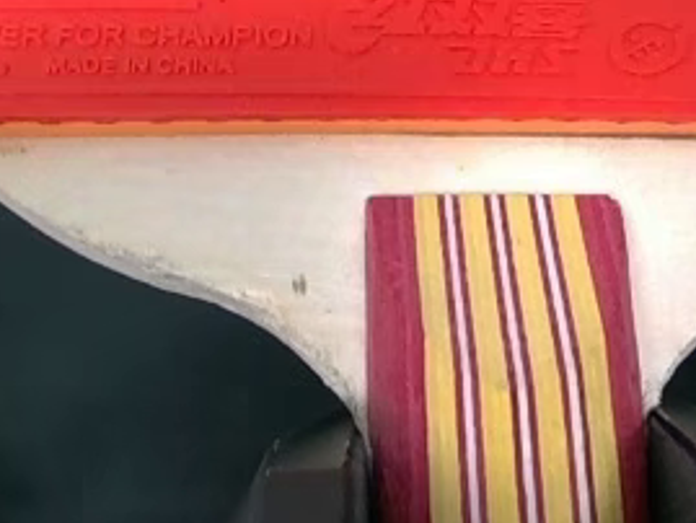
Operator: Can you estimate how far the spot at (583, 42) is from the spot at (285, 24) in centimeters? Digits only.
Robot: 2.9
Operator: How far into the scene is the spot at (606, 53), counting from the camera in centimeters? Digits only.
Robot: 10.1
Operator: How far away from the viewer does the spot at (234, 229) sit in centimeters? Digits only.
Robot: 9.8
Operator: distance between the spot at (234, 229) and the spot at (148, 63) in centimeters? Digits only.
Robot: 1.8
Operator: distance the spot at (692, 185) and the spot at (606, 53)
Give it in centimeters. Digits only.
Robot: 1.5
Operator: Camera-to-spot at (692, 185) range in centimeters? Digits only.
Robot: 9.9
